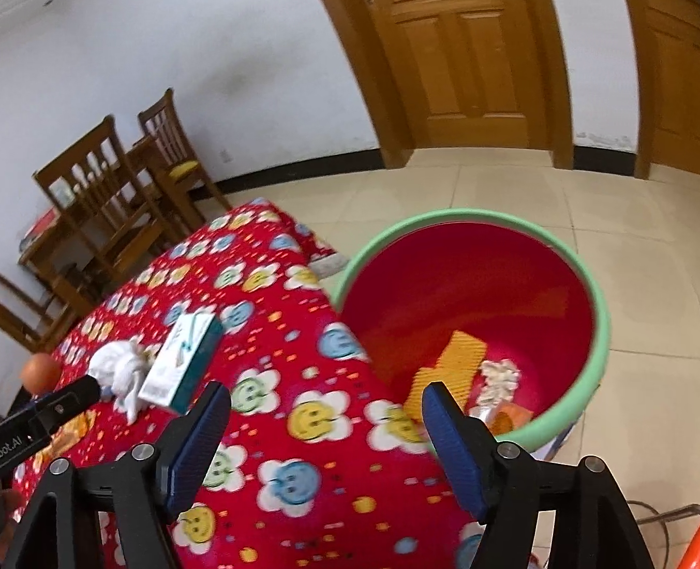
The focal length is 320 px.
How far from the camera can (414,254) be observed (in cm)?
33.8

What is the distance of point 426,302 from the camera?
384mm

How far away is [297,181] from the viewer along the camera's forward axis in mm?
1938

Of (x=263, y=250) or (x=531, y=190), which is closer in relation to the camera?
(x=263, y=250)

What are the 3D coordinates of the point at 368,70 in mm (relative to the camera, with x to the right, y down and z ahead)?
(101, -1008, 1261)

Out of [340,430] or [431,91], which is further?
[431,91]

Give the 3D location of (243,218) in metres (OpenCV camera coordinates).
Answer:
(-0.145, -0.092, 0.419)

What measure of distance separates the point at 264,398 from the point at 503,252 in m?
0.269

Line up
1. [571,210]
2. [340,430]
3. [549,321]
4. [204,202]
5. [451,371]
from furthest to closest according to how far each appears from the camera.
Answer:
[204,202], [571,210], [451,371], [549,321], [340,430]

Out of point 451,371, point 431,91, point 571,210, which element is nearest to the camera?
point 451,371

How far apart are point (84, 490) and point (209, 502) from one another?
5.20 inches

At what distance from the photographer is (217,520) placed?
0.141 meters

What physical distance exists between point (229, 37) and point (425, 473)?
200.4cm

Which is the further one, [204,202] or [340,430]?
[204,202]

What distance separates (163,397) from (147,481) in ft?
0.581

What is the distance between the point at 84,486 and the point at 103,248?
52.31 inches

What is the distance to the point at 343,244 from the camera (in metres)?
1.299

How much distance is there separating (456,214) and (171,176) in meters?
1.651

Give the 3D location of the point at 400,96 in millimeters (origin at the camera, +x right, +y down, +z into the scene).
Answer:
(285, -1021, 1513)

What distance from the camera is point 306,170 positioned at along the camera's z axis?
73.61 inches

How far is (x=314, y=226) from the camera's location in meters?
1.479

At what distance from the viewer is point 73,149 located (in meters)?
0.752

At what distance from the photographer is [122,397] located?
0.228 m
